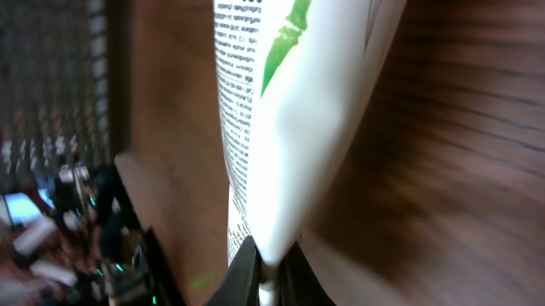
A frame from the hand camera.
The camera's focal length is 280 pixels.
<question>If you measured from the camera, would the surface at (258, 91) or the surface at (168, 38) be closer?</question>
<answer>the surface at (258, 91)</answer>
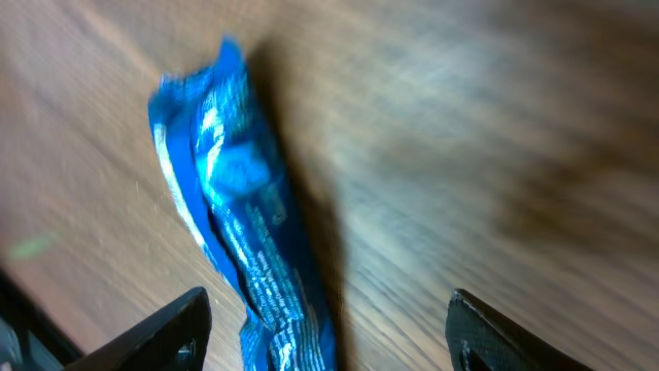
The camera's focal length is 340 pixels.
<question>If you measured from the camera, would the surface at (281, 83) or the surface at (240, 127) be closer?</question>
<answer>the surface at (240, 127)</answer>
